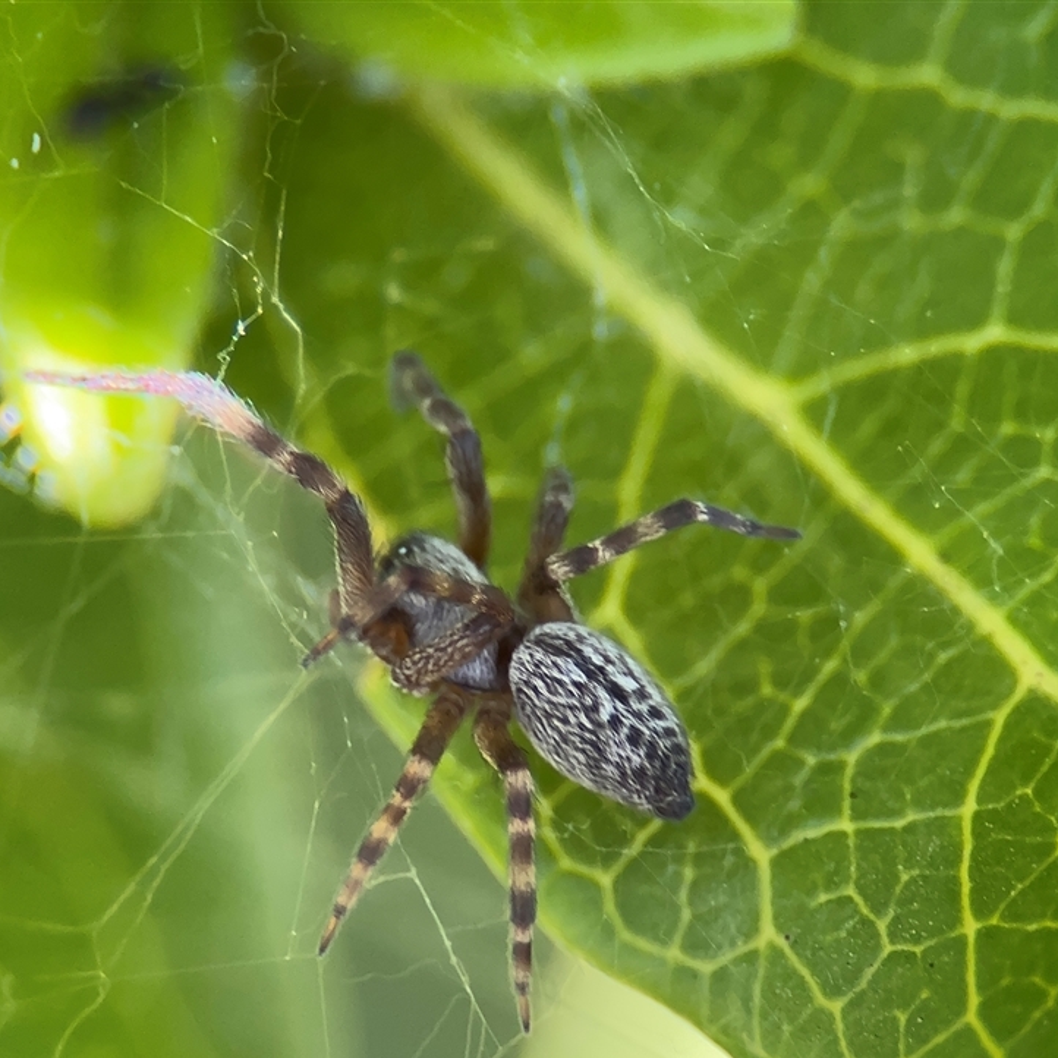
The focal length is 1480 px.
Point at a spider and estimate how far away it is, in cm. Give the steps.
Location: (478, 632)
Opposite edges: (197, 374), (671, 819)
Span in the image = √((671 - 197)² + (819 - 374)²) = 650 px
Real span ≈ 1.0 cm
Distance = focal length × real span / span in the image = 1480 × 1.0 / 650 = 2.3 cm
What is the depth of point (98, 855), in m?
0.023
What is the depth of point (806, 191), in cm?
2.3
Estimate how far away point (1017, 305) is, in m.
0.022
